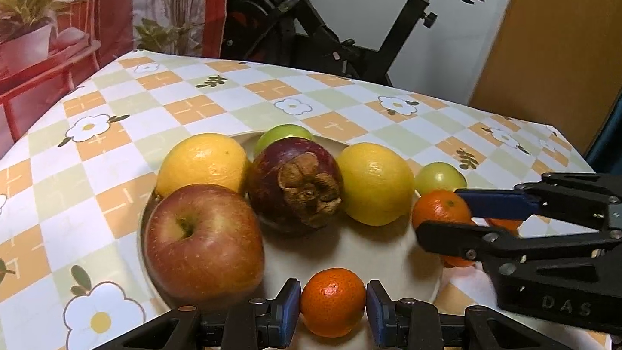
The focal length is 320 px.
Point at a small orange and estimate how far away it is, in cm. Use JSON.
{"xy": [334, 297], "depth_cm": 14.2}
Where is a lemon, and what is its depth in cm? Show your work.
Location: (377, 177)
Edges: (371, 143), (382, 225)
Size in pixels = √((382 - 371)² + (225 - 143)²) = 83 px
True size ≈ 5.7 cm
Distance = focal length · true size / size in pixels = 320 · 5.7 / 83 = 22.0 cm
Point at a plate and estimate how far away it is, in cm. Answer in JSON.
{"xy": [386, 254], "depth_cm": 21.7}
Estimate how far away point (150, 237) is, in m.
0.14
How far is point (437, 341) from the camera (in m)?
0.07
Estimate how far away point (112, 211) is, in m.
0.20
